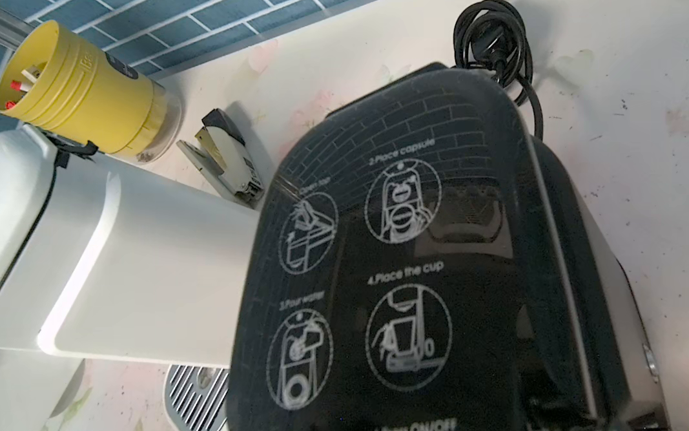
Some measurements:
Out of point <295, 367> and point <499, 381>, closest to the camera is point <499, 381>.
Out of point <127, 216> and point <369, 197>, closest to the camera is point <369, 197>.
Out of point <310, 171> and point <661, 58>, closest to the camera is point <310, 171>.
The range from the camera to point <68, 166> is 11.8 inches.
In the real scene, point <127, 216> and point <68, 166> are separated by 1.6 inches, point to point.
